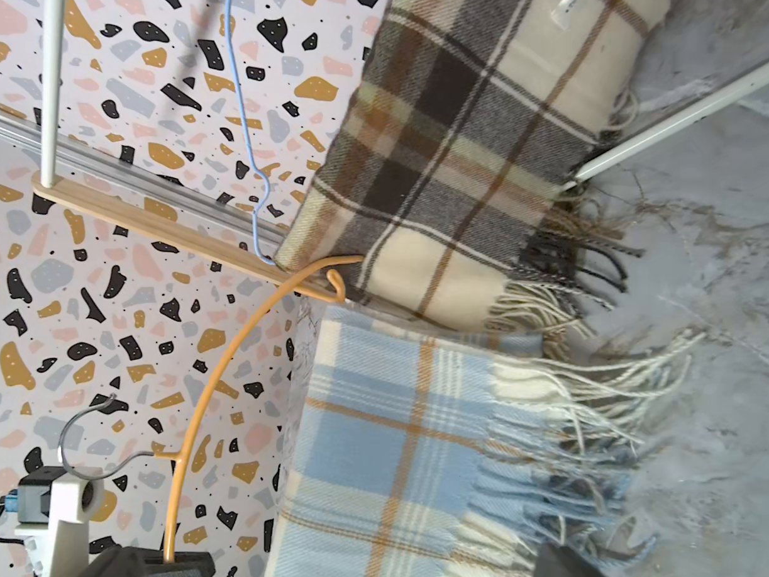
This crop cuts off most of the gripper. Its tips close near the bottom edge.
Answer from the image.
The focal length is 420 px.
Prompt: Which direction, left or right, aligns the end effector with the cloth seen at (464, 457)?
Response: right

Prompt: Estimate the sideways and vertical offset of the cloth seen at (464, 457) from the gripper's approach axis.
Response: right 11.0 centimeters, then down 18.1 centimeters

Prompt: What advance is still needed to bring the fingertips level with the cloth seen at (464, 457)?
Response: 23.2 centimeters

